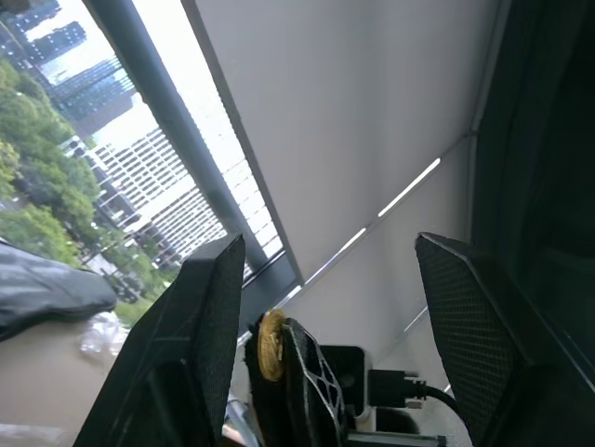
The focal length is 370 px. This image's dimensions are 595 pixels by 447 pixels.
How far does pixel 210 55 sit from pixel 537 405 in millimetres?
1028

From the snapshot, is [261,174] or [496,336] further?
[261,174]

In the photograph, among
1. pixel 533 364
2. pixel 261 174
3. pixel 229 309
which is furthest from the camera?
pixel 261 174

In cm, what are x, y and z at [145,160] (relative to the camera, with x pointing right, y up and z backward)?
(-51.0, 21.2, -120.3)

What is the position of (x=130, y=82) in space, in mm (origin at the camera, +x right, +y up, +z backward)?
(-496, 419, -1061)

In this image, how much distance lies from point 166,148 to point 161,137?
0.044m

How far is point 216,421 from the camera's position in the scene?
69 mm

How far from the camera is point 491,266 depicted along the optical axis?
0.248ft

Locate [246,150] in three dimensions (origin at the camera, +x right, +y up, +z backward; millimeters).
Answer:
(-168, 238, -1172)

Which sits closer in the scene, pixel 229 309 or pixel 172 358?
pixel 172 358

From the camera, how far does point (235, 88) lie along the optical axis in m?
1.010

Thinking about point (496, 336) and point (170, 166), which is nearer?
point (496, 336)

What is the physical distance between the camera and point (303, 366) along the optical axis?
4.00 inches

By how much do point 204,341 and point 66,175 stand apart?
3.918 feet

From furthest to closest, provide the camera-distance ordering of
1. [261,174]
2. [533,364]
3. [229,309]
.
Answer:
[261,174] → [229,309] → [533,364]

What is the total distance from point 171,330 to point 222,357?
0.051 ft

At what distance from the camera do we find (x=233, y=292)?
0.087 metres

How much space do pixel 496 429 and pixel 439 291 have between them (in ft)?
0.106

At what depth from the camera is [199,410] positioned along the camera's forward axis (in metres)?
0.063

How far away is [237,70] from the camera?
98.6 cm

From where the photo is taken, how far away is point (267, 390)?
95 mm

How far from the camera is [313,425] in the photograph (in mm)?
95
